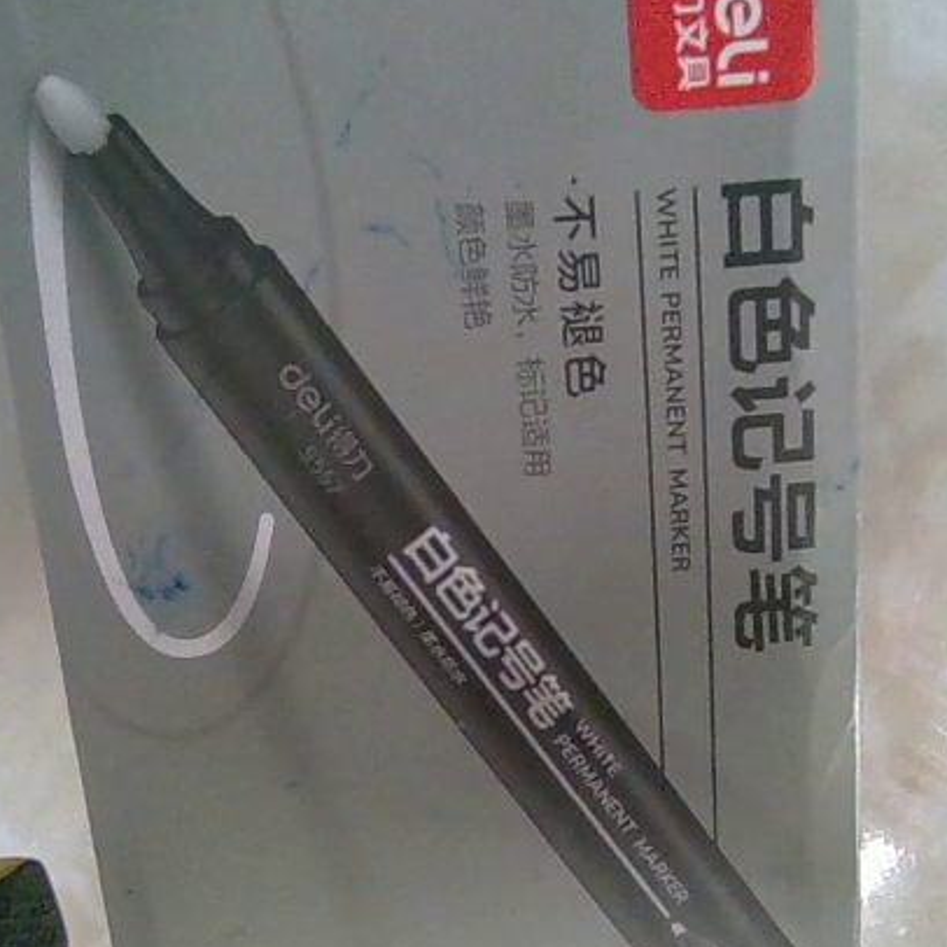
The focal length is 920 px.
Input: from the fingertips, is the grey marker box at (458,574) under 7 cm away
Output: yes
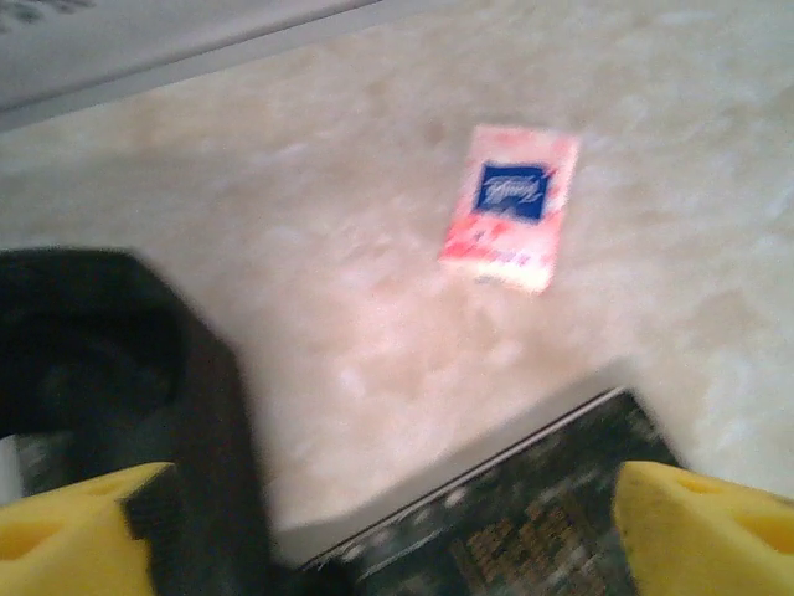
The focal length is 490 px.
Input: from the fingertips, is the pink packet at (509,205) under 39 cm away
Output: yes
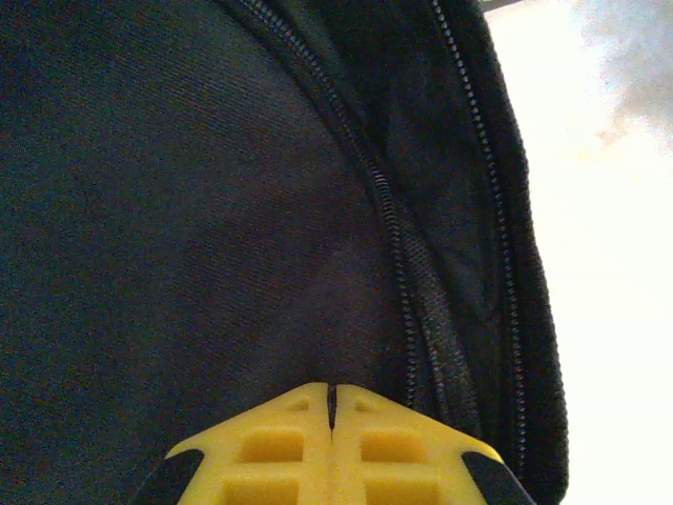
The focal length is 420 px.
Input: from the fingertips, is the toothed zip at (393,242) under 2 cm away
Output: no
